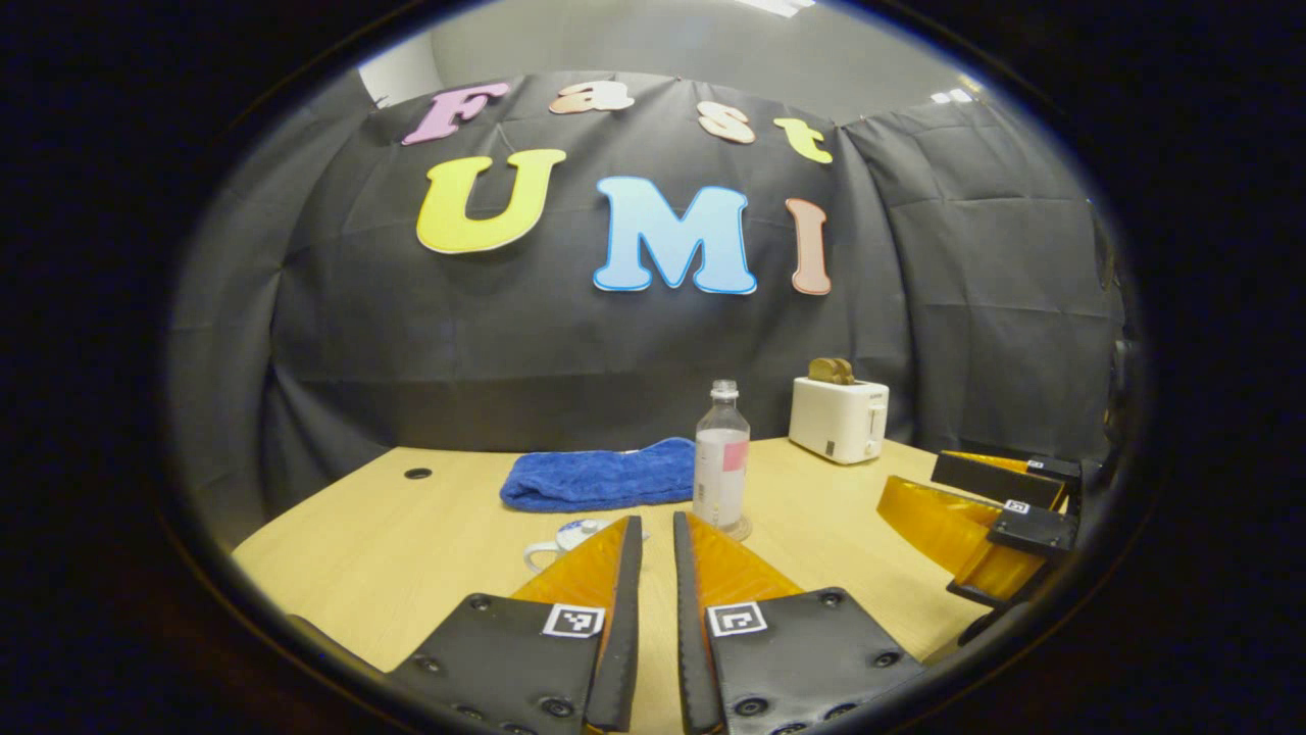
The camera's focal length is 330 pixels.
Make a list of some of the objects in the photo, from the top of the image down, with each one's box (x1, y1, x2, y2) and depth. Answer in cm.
- yellow letter U: [416, 149, 566, 254], 53.9 cm
- blue letter M: [594, 177, 757, 294], 66.8 cm
- white toaster: [789, 378, 889, 464], 52.6 cm
- clear plastic bottle: [693, 380, 750, 538], 33.8 cm
- blue towel: [500, 438, 695, 512], 50.3 cm
- white mug: [523, 519, 612, 574], 26.0 cm

